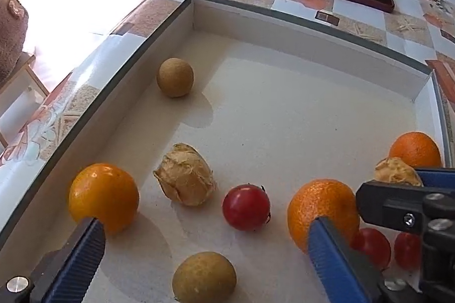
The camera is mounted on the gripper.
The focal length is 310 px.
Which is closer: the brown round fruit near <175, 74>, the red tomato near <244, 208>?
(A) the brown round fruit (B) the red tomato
B

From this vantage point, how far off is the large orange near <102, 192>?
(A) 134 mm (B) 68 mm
A

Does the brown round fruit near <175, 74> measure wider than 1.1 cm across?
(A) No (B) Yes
B

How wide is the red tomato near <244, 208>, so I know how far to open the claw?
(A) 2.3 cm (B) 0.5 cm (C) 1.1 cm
A

